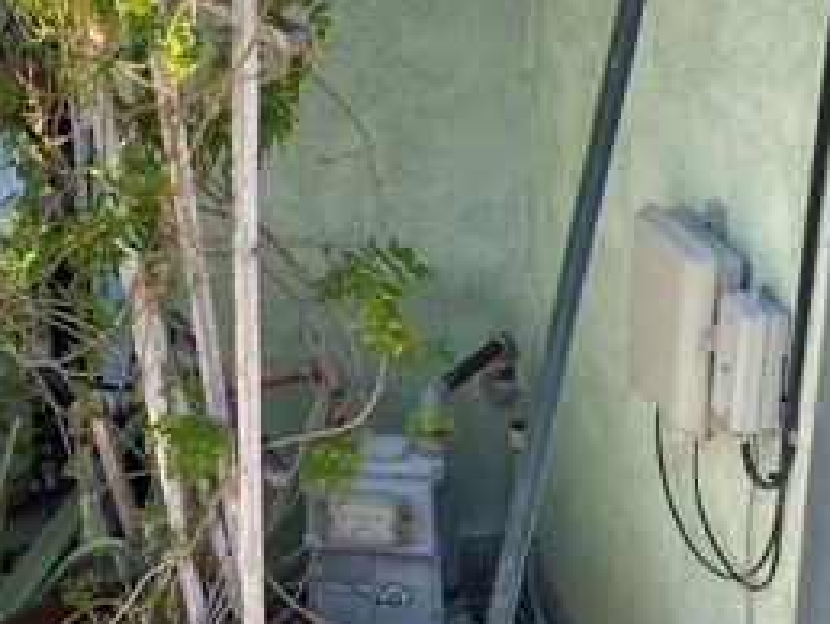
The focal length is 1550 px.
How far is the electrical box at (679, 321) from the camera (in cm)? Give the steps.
Edge pixels: (694, 212), (677, 434)
Physical span ≈ 27.2 cm
Span in the image = √((694 - 677)² + (434 - 212)²) = 223 px
Depth = focal length × physical span / span in the image = 1550 × 27.2 / 223 = 189.1 cm
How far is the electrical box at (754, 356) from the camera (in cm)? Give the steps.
Edge pixels: (752, 288), (737, 440)
Physical span ≈ 16.9 cm
Span in the image = √((752 - 737)² + (440 - 288)²) = 153 px
Depth = focal length × physical span / span in the image = 1550 × 16.9 / 153 = 171.2 cm
